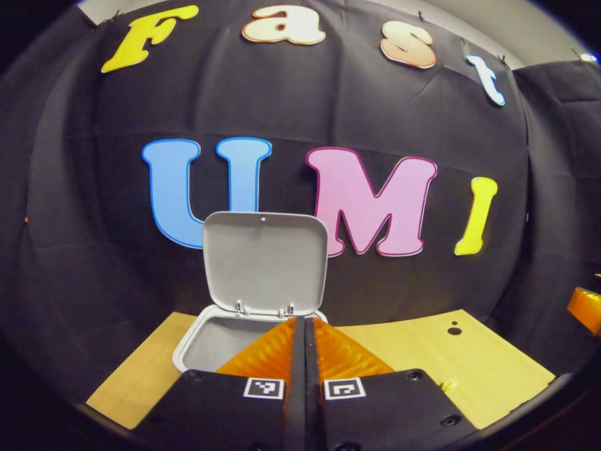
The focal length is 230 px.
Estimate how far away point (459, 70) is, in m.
0.50
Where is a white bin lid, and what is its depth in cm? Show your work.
Location: (265, 247)
Edge pixels: (204, 260), (326, 265)
Apparent span = √((326 − 204)² + (265 − 260)²) = 122 px
Real span ≈ 19.4 cm
Distance from the camera = focal length × real span ÷ apparent span = 230 × 19.4 ÷ 122 = 36.6 cm
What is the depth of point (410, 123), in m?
0.53
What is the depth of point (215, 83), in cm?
44.5
